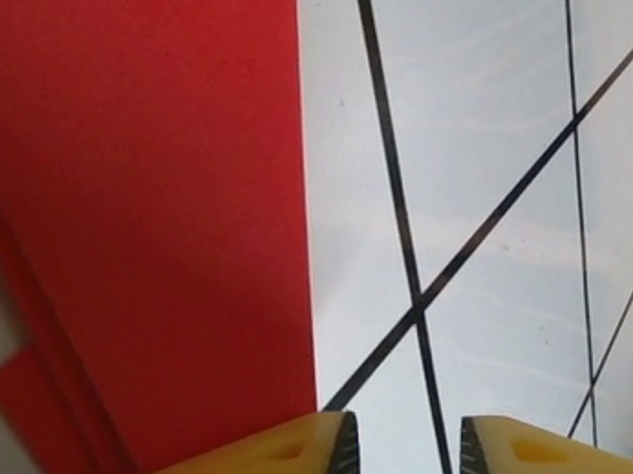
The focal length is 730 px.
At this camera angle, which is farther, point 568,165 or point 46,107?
point 568,165

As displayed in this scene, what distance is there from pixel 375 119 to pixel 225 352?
0.157 ft

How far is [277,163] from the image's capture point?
0.323 ft

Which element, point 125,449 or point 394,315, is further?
point 394,315

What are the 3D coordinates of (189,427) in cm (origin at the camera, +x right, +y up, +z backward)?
(-1.5, -2.3, -9.2)

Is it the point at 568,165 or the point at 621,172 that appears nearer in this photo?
the point at 568,165

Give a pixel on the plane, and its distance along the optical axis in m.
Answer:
(92,70), 0.076 m

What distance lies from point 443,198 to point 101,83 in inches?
3.24

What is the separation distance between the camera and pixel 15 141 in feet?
0.23

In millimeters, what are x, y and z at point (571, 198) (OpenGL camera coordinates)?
(77, 12, -212)

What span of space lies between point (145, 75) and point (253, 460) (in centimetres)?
4.3

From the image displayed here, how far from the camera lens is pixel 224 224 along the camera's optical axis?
92mm

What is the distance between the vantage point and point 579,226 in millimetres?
220

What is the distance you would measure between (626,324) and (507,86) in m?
0.17

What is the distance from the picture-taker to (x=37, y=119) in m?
0.07

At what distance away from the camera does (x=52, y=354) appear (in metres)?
0.08

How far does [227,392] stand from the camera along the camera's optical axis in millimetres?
97

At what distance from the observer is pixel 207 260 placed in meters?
0.09
